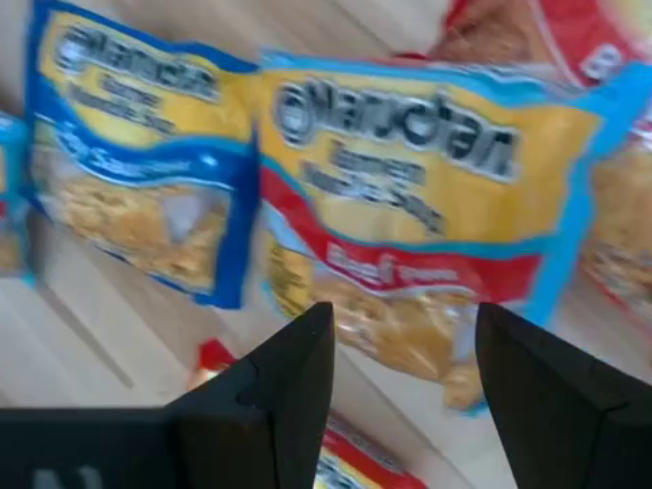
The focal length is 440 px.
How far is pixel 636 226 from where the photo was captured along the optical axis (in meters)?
0.112

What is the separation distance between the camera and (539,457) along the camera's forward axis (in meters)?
0.070

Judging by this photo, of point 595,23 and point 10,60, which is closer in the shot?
point 595,23

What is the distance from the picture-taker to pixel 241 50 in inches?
8.35

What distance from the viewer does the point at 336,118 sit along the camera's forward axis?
144mm

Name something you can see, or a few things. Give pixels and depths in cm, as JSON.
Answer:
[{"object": "blue-edged beef packet", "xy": [400, 190], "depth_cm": 13.1}]

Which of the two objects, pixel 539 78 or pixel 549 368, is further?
pixel 539 78

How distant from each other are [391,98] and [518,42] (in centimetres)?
4.2

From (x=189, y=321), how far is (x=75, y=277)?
9.6 cm

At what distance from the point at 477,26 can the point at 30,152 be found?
228mm

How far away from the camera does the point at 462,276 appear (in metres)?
0.123

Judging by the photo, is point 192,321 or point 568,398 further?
point 192,321

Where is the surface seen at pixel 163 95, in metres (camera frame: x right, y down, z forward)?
(-0.072, -0.067, 0.203)

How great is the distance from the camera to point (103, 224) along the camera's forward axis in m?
0.228

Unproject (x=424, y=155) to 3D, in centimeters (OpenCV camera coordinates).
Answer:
(2.8, -2.5, 12.2)

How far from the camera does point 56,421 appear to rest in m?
0.037

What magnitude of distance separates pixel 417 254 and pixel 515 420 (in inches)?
2.40

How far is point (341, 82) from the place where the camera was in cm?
14.0
